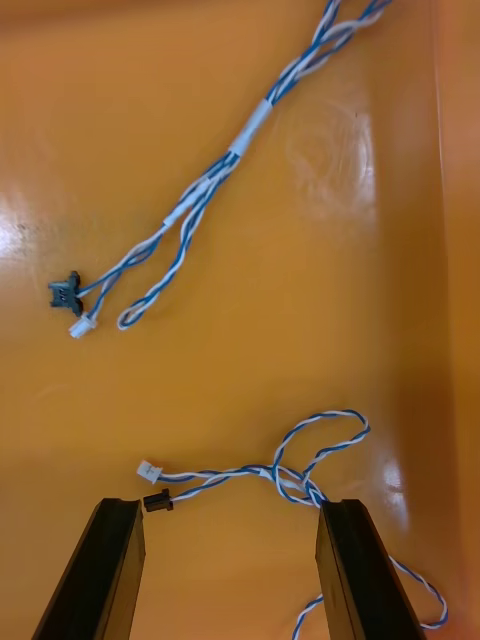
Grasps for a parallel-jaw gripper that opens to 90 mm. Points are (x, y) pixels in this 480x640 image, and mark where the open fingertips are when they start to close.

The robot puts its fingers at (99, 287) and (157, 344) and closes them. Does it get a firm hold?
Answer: Yes

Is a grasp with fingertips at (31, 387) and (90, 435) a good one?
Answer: No

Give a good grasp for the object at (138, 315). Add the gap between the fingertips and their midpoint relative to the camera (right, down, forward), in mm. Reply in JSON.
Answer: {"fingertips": [[110, 278], [164, 337]], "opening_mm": 28, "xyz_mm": [-33, -4, 139]}

